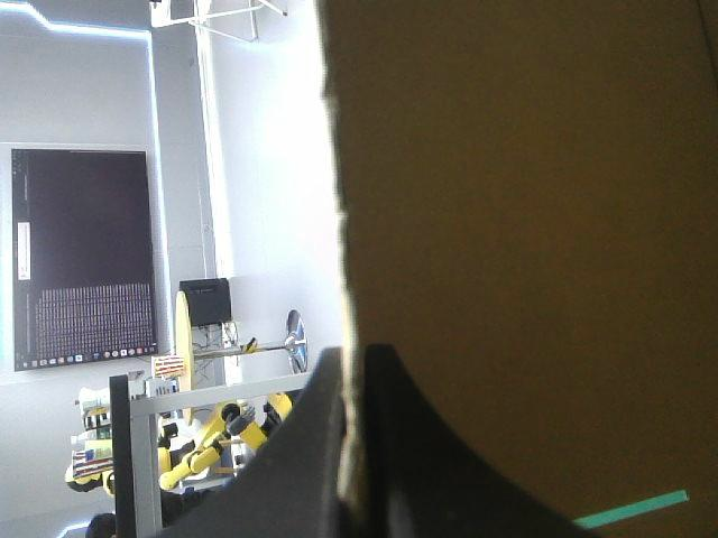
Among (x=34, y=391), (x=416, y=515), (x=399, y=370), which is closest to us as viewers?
(x=416, y=515)

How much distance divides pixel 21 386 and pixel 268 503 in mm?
4474

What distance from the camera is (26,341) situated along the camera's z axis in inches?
153.69

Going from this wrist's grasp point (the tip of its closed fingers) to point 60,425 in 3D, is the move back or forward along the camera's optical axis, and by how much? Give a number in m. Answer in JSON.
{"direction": "forward", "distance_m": 3.721}

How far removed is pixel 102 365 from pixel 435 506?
4.437 meters

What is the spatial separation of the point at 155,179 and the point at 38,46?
1.300 metres

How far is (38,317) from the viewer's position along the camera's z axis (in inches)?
155.80

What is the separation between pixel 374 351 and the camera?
0.111 metres

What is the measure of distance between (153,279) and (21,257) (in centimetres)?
88.5

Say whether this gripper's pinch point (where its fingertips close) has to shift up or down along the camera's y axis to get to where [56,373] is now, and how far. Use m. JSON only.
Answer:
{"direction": "down", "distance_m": 0.893}

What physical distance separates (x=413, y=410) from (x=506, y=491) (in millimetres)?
23

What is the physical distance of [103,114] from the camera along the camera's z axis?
433.2cm

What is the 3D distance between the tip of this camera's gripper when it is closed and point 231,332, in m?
4.318

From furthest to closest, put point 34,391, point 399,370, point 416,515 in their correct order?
point 34,391
point 399,370
point 416,515

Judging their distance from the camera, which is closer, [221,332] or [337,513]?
[337,513]

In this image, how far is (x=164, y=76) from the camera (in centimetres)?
451.2

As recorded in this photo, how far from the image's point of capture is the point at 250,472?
72 millimetres

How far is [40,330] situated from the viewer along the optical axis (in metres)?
3.950

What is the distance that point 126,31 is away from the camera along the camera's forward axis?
4.483 m

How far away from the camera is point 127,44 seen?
4462 mm

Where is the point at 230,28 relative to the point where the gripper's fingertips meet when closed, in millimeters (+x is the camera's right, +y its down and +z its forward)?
(-932, -1636, 4077)

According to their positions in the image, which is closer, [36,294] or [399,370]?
[399,370]

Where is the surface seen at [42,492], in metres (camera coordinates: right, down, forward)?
(-2.075, 1.675, 3.725)

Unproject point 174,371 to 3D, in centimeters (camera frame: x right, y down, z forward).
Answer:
(-118.5, 86.0, 367.5)

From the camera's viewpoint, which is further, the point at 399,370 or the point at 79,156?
the point at 79,156

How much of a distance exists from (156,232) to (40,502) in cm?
198.1

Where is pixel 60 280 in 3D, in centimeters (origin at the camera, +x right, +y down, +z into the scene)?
(-212.5, 28.5, 404.5)
